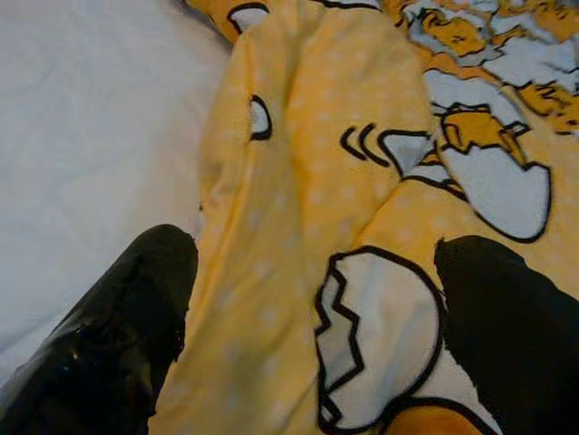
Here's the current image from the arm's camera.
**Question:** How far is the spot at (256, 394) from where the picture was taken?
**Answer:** The depth is 18.3 centimeters.

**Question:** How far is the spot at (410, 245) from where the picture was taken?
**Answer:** The depth is 25.7 centimeters.

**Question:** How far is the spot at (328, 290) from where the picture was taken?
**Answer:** The depth is 24.1 centimeters.

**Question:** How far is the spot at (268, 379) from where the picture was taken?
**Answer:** The depth is 18.8 centimeters.

